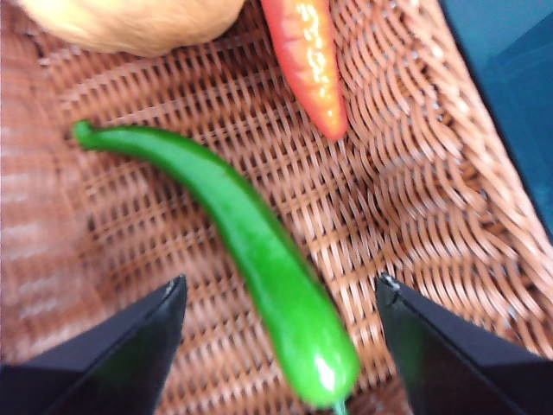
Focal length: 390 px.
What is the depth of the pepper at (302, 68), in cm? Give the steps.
Physical span ≈ 2.5 cm
Endpoints: (283, 73), (335, 60)
Apparent span = sqrt((335 - 283)^2 + (73 - 60)^2) = 54 px
Depth = focal length * physical span / apparent span = 390 * 2.5 / 54 = 18.1 cm
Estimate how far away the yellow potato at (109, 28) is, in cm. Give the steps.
Physical span ≈ 7.7 cm
Endpoints: (44, 28), (227, 28)
Apparent span = 227 - 44 = 183 px
Depth = focal length * physical span / apparent span = 390 * 7.7 / 183 = 16.4 cm
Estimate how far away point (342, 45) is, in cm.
18.7
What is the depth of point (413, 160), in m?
0.170
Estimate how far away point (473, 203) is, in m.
0.152
